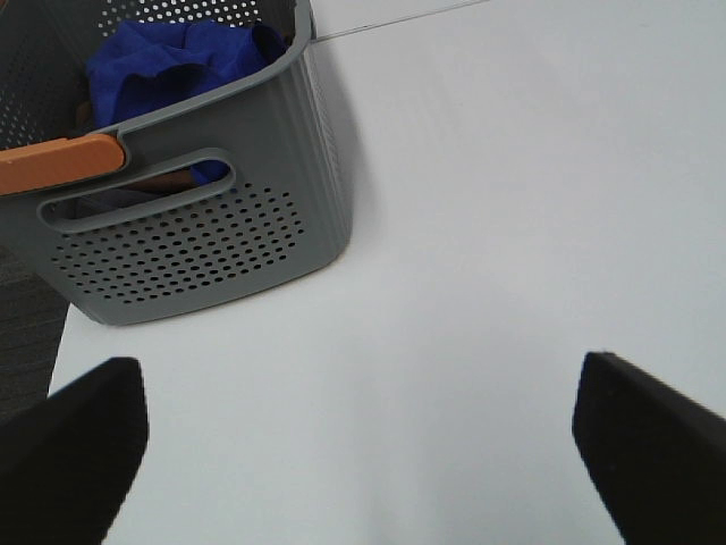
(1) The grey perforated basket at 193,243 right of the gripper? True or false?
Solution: false
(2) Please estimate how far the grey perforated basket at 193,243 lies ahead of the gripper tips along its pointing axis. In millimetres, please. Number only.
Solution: 264
